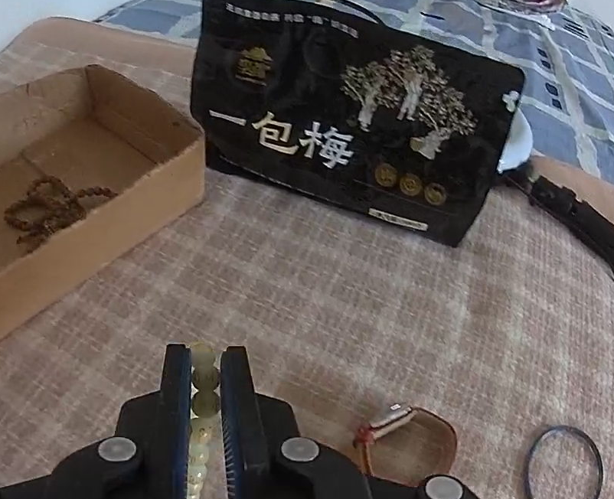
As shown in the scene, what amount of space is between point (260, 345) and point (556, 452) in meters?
0.217

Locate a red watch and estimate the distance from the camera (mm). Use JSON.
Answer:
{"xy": [411, 441], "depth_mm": 260}

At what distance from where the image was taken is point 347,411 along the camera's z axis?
26.8 centimetres

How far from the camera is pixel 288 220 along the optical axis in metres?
0.362

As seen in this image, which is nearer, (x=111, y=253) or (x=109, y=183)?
(x=111, y=253)

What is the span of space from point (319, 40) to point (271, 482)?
298mm

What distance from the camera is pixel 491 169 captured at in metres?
0.317

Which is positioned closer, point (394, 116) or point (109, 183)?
point (394, 116)

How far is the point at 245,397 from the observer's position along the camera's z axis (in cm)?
9.1

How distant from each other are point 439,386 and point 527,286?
0.422ft

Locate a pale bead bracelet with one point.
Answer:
(202, 396)

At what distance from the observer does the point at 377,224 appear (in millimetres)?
376

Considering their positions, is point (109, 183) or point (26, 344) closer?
point (26, 344)

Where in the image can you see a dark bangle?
(564, 476)

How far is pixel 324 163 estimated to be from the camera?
351 millimetres

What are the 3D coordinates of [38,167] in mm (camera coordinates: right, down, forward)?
(-224, -70, 347)

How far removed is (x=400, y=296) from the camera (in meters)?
0.329

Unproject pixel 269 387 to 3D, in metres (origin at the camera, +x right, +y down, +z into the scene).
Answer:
(-0.020, 0.081, 0.270)

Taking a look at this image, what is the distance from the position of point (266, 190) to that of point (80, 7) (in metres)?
0.487

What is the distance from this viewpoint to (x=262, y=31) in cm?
31.1
